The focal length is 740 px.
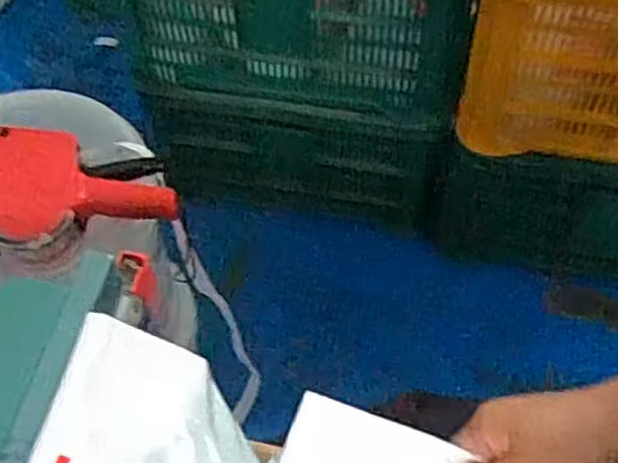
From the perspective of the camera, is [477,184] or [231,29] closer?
[231,29]

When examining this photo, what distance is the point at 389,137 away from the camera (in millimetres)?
1121

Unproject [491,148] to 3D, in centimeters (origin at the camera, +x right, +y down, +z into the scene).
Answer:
(25.6, -11.7, 104.1)

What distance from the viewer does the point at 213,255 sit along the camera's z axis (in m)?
1.27

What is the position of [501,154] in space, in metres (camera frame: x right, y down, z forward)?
(0.270, -0.109, 1.047)

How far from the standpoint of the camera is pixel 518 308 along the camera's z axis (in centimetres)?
128.0

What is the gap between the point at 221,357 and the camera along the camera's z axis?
106.2cm

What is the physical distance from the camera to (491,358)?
4.181ft

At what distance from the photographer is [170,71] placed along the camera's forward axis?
43.26 inches

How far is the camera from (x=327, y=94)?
1.07 metres

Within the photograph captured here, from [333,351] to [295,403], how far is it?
11.1cm

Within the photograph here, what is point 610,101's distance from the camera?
3.065ft

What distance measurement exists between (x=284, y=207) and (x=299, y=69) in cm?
31.3

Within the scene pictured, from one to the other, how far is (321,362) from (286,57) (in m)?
0.54

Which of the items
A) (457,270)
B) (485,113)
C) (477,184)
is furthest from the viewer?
(457,270)

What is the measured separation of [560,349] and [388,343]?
293mm

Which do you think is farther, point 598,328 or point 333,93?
point 598,328

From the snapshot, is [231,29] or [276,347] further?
[276,347]

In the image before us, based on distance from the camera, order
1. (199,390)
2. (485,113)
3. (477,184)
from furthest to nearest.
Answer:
(477,184)
(485,113)
(199,390)

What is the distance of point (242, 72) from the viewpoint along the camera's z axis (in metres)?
1.07

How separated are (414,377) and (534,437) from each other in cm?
90.0

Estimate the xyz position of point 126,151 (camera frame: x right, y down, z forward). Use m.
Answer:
(-0.180, -0.078, 0.721)

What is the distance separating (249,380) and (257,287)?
233 millimetres
